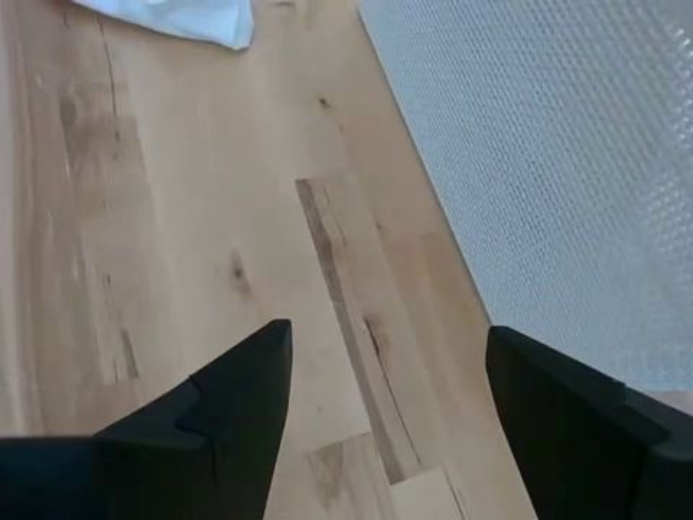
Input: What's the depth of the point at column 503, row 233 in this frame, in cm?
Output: 26.3
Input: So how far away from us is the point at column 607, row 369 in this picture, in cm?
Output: 21.3
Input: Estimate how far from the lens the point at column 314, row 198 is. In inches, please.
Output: 12.3
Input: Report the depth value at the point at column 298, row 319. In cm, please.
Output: 28.3
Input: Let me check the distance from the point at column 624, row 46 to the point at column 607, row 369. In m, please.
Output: 0.137
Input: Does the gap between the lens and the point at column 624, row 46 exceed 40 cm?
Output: No.
